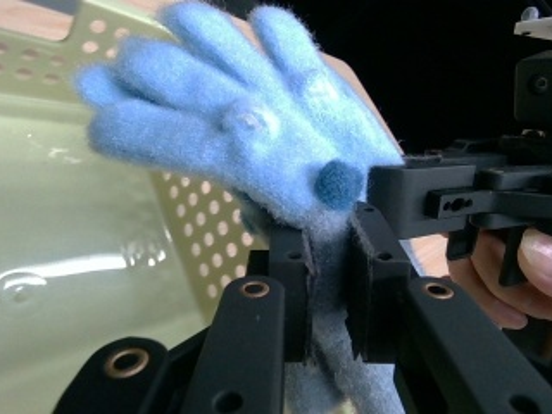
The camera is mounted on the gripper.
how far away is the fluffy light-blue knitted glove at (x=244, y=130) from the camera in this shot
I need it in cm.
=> About 8.8 centimetres
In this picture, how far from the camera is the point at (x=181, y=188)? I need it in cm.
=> About 26.3 centimetres
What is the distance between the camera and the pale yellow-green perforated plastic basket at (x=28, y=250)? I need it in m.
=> About 0.210 metres
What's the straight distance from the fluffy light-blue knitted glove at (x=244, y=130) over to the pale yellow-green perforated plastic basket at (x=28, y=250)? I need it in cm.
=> About 18.3 centimetres
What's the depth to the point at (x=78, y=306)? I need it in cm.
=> About 21.2 centimetres
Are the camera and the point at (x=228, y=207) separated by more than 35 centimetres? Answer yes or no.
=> No
